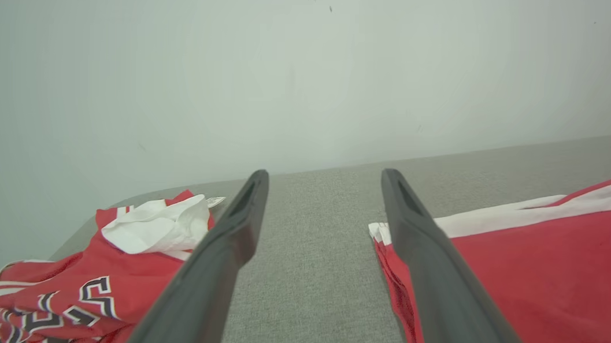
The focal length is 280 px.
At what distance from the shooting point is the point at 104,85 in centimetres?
55.2

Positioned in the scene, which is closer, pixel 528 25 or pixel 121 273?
pixel 121 273

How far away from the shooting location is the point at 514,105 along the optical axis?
23.75 inches

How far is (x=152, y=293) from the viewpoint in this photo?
0.231m

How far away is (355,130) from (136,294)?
19.44 inches

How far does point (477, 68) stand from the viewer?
1.858ft

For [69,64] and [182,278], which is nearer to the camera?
[182,278]

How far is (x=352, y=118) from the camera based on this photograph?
600 millimetres

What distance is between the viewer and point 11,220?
0.664m

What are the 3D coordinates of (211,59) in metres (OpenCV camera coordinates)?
(-0.177, -0.213, 0.540)

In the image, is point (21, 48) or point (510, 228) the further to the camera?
point (21, 48)

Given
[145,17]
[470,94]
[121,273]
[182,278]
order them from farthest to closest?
[470,94], [145,17], [121,273], [182,278]

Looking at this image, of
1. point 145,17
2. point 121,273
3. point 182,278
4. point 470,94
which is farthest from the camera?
point 470,94

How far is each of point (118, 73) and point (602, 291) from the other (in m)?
0.742

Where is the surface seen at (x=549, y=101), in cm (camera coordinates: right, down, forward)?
(57.0, -16.3, 60.3)

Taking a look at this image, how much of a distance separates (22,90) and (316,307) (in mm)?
693

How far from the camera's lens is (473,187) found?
0.363 meters

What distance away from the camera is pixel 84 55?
52.7cm

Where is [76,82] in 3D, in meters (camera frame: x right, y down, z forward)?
(-0.439, -0.172, 0.546)

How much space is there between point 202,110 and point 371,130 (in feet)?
1.178

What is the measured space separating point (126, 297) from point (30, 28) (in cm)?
57.1

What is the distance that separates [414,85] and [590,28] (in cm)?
40.8

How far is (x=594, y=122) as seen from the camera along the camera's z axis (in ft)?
2.060
